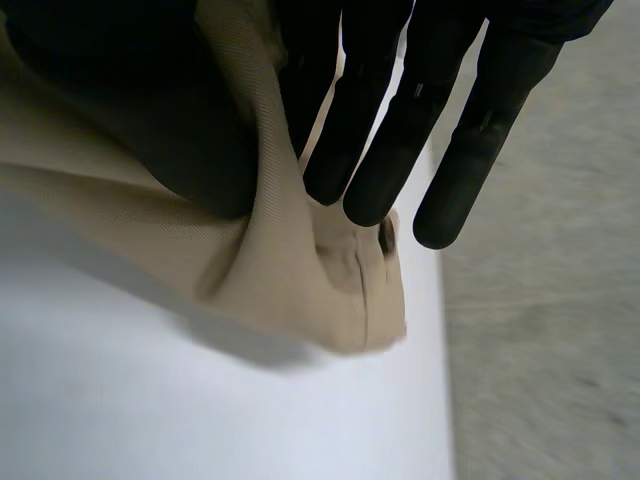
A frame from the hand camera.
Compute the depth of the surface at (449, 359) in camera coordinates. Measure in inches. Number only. 19.9
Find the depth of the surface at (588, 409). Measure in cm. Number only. 41.0
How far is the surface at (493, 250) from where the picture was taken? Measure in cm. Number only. 53.3
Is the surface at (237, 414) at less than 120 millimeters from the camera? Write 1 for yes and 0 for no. 0
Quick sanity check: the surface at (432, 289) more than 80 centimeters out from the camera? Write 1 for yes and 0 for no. 0
